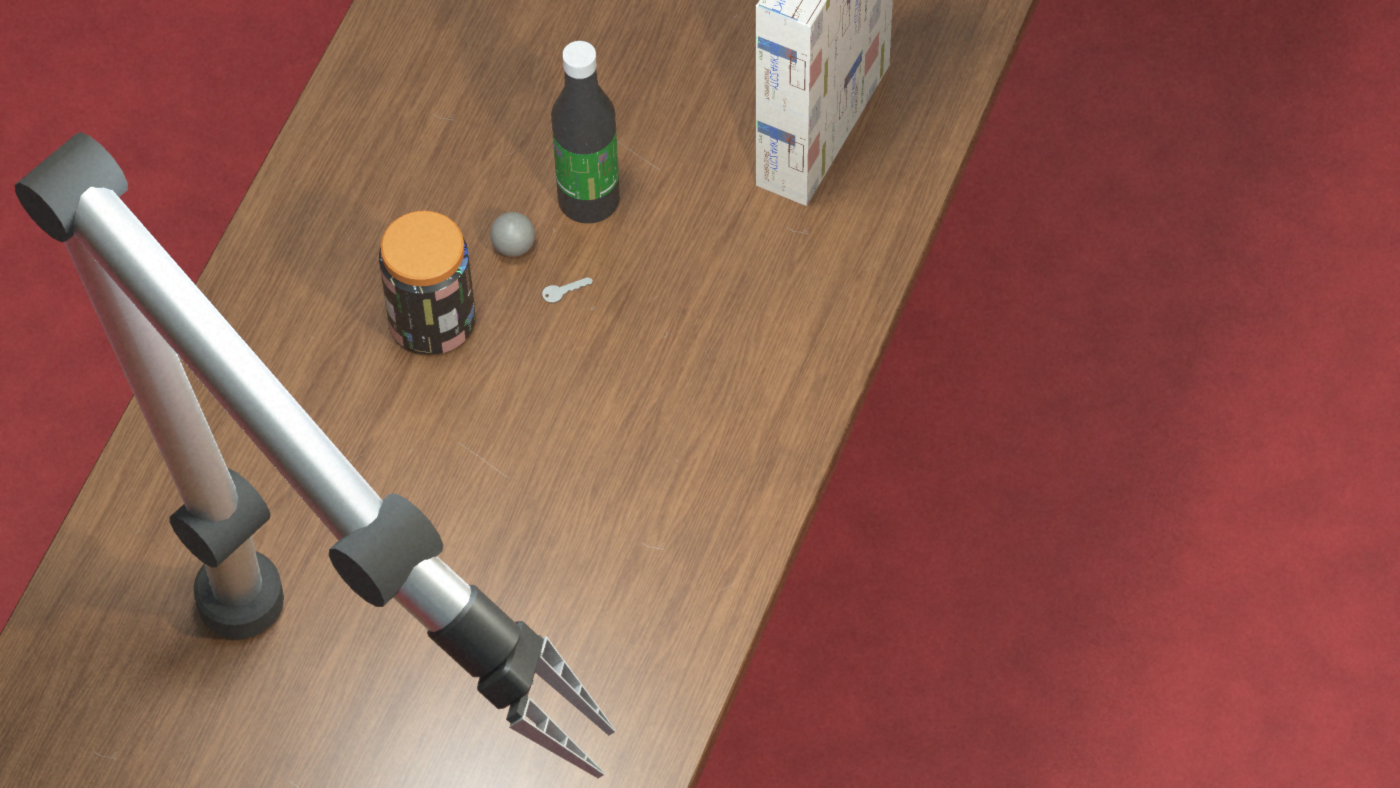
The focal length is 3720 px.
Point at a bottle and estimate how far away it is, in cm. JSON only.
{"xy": [584, 140], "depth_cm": 345.6}
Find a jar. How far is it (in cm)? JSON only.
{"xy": [427, 282], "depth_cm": 339.3}
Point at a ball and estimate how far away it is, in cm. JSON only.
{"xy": [512, 234], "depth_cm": 352.1}
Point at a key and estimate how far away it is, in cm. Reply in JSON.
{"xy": [561, 291], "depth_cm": 353.0}
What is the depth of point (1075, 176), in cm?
457.3
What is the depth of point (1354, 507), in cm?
432.3
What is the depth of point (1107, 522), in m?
4.317
